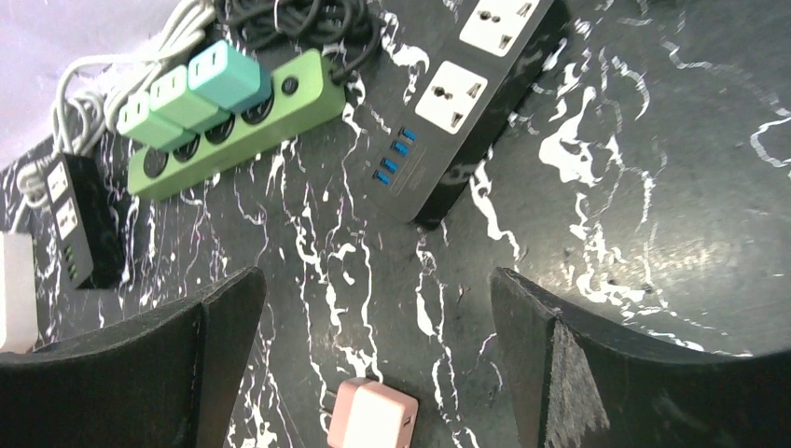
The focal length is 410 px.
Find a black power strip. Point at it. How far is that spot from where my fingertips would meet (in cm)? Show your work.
Where the fingertips would meet: pixel (374, 276), depth ≈ 14.9 cm
Black power strip: pixel (466, 103), depth ≈ 23.0 cm
Forward = object depth - fingertip depth = 23.0 - 14.9 = 8.1 cm
Right of the fingertips ≈ 4.8 cm
Down from the fingertips ≈ -8.9 cm
Total distance = √(forward² + right² + down²) = √(8.1² + 4.8² + (-8.9)²) = 13.0 cm
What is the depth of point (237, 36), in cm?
40.7
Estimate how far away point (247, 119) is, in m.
0.33
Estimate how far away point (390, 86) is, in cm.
30.4
